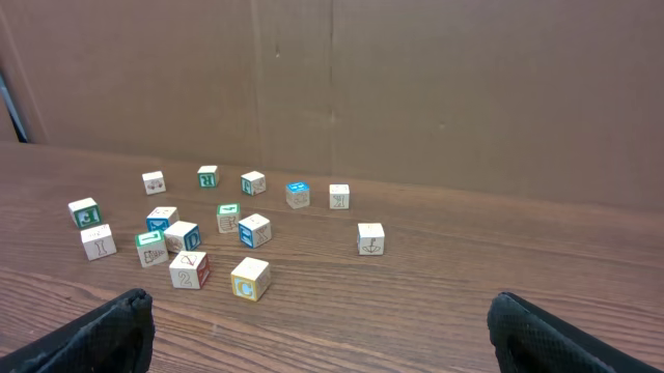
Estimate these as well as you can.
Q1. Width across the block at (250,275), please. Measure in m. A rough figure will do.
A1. I'd put it at 0.04 m.

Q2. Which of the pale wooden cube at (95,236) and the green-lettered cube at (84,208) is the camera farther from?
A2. I think the green-lettered cube.

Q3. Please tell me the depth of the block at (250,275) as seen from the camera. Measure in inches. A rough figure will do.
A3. Maybe 13 in.

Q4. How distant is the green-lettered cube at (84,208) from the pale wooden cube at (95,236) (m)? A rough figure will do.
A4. Straight line: 0.10 m.

